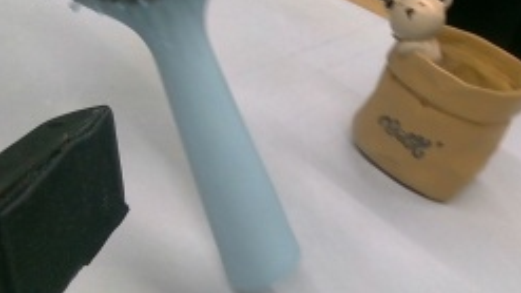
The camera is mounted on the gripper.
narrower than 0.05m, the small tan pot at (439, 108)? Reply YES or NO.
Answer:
NO
